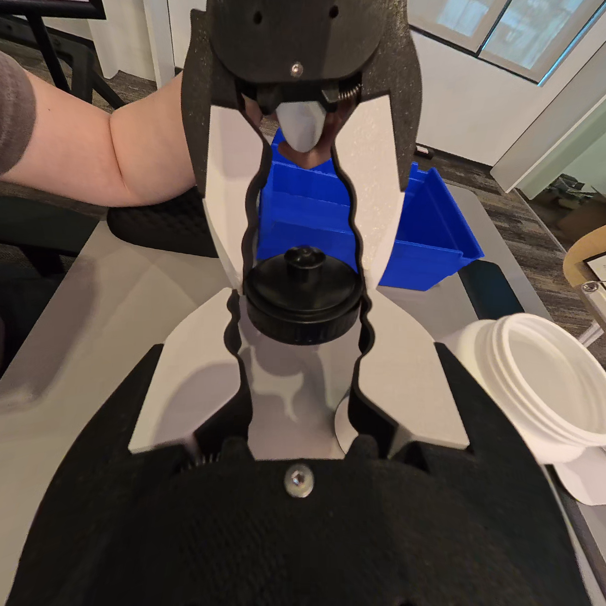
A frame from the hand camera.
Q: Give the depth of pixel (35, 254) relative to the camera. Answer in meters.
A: It's about 0.466 m away.
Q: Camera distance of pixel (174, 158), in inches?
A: I'd estimate 11.0 in.
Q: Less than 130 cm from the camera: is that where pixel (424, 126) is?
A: no
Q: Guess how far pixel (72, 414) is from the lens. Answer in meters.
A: It's 0.222 m away.
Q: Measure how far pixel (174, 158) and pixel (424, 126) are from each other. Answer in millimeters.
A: My estimate is 3089 mm.
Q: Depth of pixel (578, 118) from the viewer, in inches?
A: About 85.8 in from the camera.
